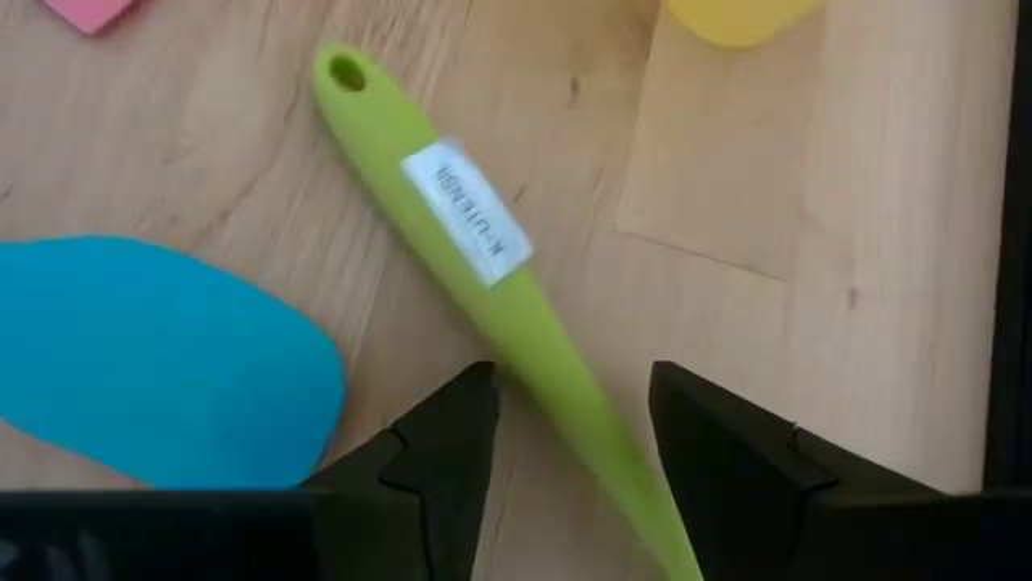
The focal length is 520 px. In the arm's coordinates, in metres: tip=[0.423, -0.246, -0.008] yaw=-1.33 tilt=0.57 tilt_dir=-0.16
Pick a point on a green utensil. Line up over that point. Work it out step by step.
Green utensil: at (484, 273)
Spot straight below the gripper: (569, 380)
Offset right in the image ≈ -0.021 m
Offset up in the image ≈ 0.019 m
Image right, in the arm's axes = (cos(yaw), sin(yaw)) = (cos(-1.33), sin(-1.33)) = (0.238, -0.971)
Image up, in the arm's axes = (-sin(yaw), cos(yaw)) = (0.971, 0.238)
Move = offset right × image right + offset up × image up = -0.021 × (0.238, -0.971) + 0.019 × (0.971, 0.238) = (0.013, 0.025) m
New position = tip + move = (0.423, -0.246) + (0.013, 0.025) = (0.436, -0.221) m
Distance to move = √(0.013² + 0.025²) = 0.028 m
Lined up before the move (within 0.02 m)? 0.028 ≥ 0.02, so no
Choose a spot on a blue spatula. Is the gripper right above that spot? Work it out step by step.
Blue spatula: at (153, 363)
Spot straight below the gripper: (569, 380)
Offset right in the image ≈ -0.073 m
Offset up in the image ≈ 0.002 m
Image right, in the arm's axes = (cos(yaw), sin(yaw)) = (cos(-1.33), sin(-1.33)) = (0.238, -0.971)
Image up, in the arm's axes = (-sin(yaw), cos(yaw)) = (0.971, 0.238)
Move = offset right × image right + offset up × image up = -0.073 × (0.238, -0.971) + 0.002 × (0.971, 0.238) = (-0.015, 0.071) m
New position = tip + move = (0.423, -0.246) + (-0.015, 0.071) = (0.408, -0.175) m
Distance to move = √((-0.015)² + 0.071²) = 0.073 m
Lined up (within 0.02 m)? 0.073 ≥ 0.02, so no
